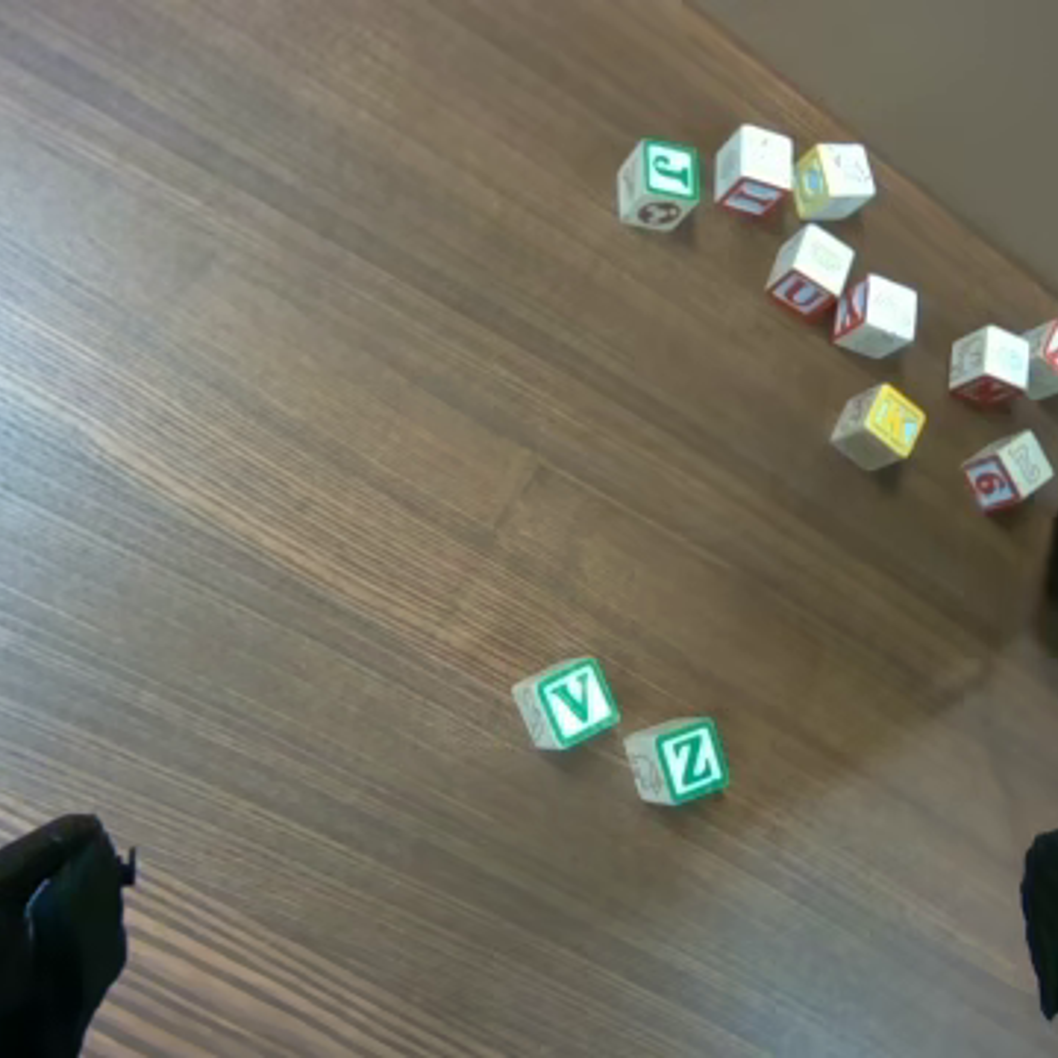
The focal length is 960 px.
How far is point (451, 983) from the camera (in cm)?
37.9
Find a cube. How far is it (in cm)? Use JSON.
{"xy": [677, 750], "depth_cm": 40.5}
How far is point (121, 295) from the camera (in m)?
0.388
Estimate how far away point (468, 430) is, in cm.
43.1
